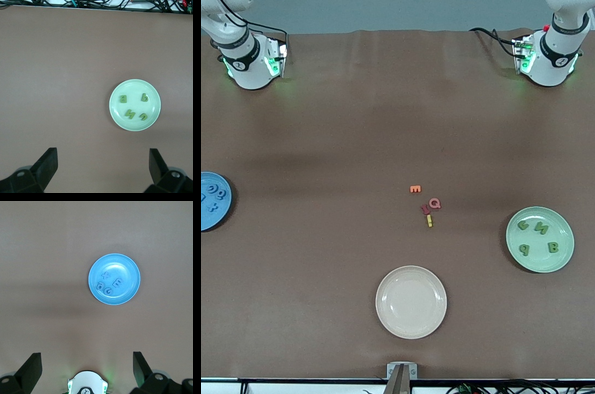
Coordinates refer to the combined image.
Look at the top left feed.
Hey, is the green plate at column 117, row 116 within 200 millimetres of your fingertips right now?
=> nope
